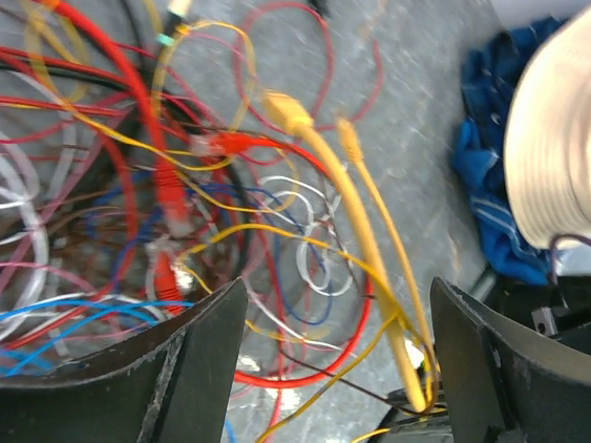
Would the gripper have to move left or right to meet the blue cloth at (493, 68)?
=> Right
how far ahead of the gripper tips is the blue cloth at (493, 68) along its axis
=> Roughly 0.344 metres
